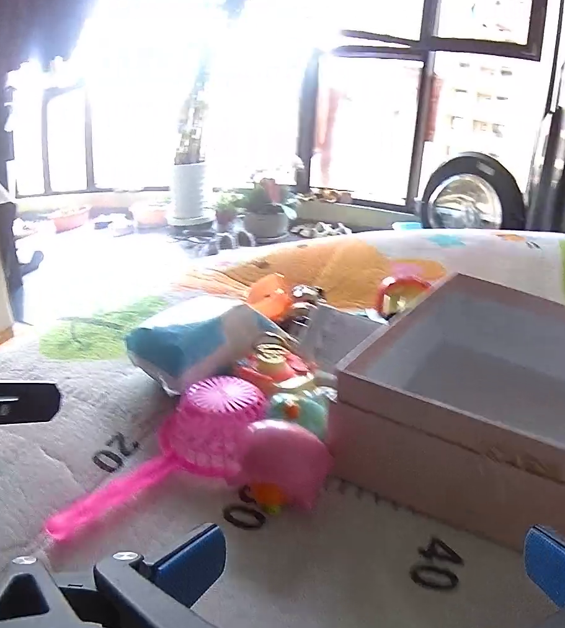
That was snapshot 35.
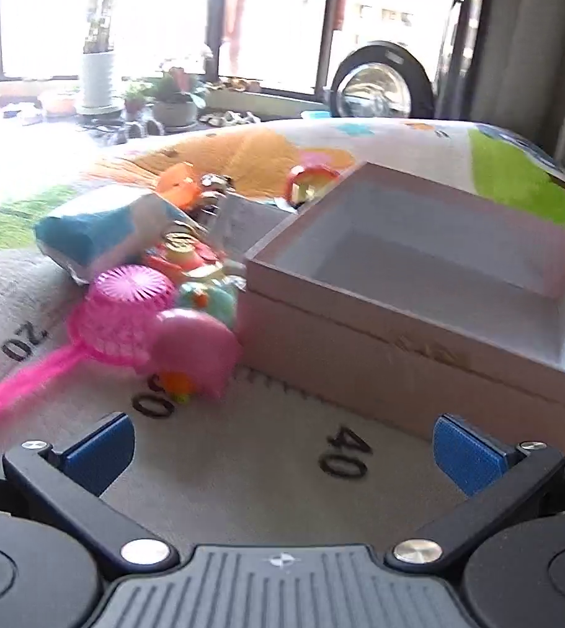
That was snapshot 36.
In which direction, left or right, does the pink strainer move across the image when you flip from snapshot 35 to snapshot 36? left
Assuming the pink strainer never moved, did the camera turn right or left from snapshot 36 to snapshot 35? left
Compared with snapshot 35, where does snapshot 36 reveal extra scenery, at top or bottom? bottom
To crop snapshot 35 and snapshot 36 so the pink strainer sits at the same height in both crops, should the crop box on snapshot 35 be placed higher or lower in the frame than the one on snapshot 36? lower
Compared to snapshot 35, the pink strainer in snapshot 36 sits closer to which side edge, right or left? left
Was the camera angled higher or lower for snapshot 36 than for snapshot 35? lower
